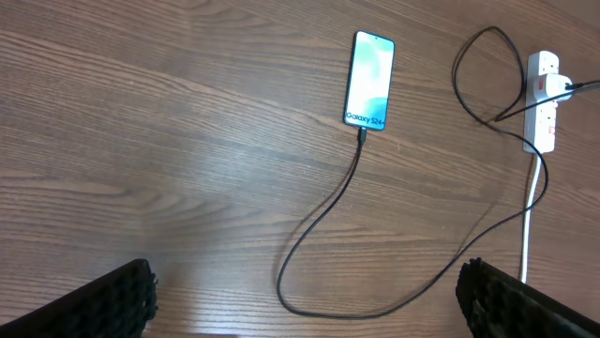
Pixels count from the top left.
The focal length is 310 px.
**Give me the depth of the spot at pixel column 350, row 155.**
0.500 m

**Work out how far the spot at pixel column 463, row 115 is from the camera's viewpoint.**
0.577 m

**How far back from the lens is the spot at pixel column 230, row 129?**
0.439 m

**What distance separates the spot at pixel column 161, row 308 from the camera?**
0.410 m

